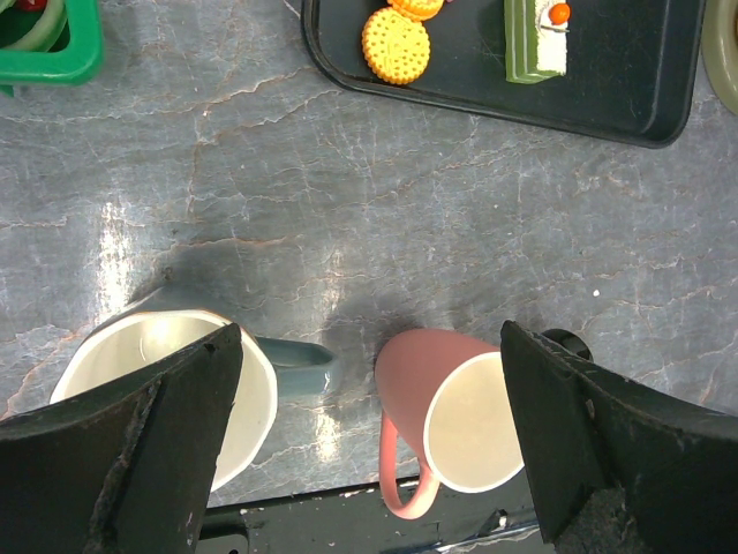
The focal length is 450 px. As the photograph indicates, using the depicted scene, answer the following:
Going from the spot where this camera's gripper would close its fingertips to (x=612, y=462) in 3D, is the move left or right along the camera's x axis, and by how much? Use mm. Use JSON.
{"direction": "right", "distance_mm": 44}

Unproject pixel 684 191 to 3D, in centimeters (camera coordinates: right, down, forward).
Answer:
(30.1, -8.5, 43.6)

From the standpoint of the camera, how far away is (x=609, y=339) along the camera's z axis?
42.3 cm

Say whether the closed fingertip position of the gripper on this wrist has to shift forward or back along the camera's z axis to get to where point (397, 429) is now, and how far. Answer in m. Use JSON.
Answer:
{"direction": "forward", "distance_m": 0.137}

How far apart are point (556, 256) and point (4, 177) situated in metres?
0.39

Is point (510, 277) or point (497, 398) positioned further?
point (510, 277)

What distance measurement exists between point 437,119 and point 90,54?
0.22m

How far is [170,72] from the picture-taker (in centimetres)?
26.3

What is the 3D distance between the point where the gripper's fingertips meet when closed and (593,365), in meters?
0.07

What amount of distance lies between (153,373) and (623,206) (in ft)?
1.38

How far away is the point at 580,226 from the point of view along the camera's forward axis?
392 millimetres

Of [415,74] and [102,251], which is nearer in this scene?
[102,251]

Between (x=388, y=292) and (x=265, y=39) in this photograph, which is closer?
(x=265, y=39)

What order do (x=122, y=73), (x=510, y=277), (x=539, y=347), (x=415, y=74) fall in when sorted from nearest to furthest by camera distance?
1. (x=539, y=347)
2. (x=122, y=73)
3. (x=415, y=74)
4. (x=510, y=277)

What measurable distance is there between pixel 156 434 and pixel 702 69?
0.54 m

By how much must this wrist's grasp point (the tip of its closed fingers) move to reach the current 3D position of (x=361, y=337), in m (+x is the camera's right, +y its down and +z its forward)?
(-0.008, 0.023, 0.180)

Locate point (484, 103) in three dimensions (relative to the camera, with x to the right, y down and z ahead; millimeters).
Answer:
(82, -132, 340)

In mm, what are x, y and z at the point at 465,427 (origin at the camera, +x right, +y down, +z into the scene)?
(57, 95, 288)

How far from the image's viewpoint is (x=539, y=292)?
38.4 cm

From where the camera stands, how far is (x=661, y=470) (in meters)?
0.07

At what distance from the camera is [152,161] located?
266mm

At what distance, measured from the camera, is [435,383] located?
0.799 feet

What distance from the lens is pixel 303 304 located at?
310mm

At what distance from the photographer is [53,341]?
25.8 cm

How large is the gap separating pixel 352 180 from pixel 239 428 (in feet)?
0.59

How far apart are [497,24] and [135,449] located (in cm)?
36.4

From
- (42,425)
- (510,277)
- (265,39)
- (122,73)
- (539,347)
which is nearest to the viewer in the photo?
(42,425)
